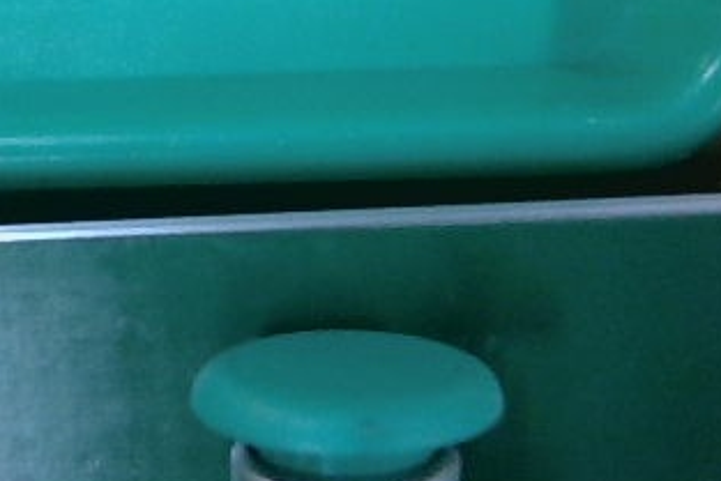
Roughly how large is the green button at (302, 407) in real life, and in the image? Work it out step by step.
True size ≈ 4.0 cm
Edges: (194, 407), (501, 407)
Apparent size = 501 - 194 = 307 px
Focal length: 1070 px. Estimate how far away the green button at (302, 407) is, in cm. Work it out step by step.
Depth = focal length × true size / apparent size = 1070 × 4.0 / 307 = 13.9 cm
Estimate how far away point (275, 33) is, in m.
0.22
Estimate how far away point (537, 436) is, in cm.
15.7
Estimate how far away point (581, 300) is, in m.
0.15
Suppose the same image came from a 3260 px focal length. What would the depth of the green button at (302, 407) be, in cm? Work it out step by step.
Depth = focal length × true size / apparent size = 3260 × 4.0 / 307 = 42.5 cm
